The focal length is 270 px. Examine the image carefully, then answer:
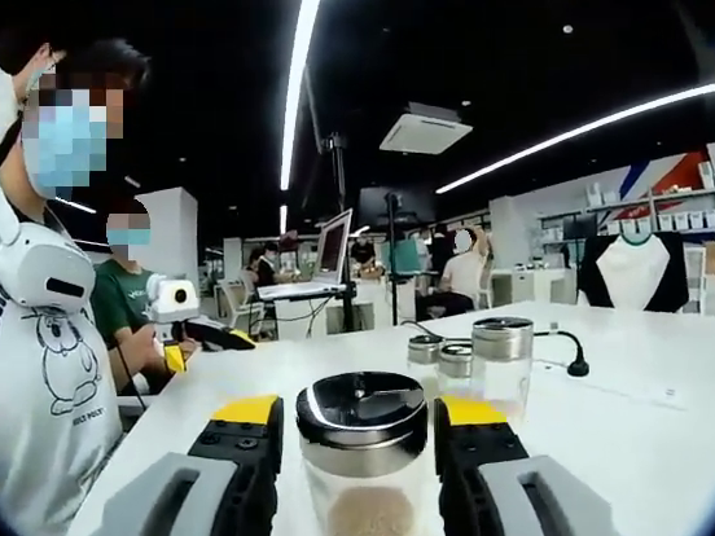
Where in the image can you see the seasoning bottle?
(363,484)

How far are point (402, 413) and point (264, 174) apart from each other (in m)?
5.12

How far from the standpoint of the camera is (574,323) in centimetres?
55.5

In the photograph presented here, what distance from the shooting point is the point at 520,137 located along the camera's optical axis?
10.863ft

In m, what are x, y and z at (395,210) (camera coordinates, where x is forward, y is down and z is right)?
(2.144, -0.465, 0.306)

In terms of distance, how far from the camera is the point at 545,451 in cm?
16.2

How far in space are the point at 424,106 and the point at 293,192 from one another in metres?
3.53

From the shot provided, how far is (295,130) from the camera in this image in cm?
303.4

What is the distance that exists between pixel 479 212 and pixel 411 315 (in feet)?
12.54

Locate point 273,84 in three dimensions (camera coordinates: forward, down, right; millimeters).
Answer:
(2298, -1937, -880)

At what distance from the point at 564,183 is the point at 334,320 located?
16.097ft

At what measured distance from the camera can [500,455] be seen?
0.05 metres

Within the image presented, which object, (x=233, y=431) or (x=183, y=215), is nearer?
(x=233, y=431)

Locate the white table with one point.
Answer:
(646, 446)

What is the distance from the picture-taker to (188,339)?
1.245 ft

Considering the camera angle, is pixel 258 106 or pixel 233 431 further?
pixel 258 106

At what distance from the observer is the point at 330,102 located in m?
2.77

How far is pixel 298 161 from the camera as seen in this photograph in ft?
13.88

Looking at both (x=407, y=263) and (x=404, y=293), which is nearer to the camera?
(x=407, y=263)
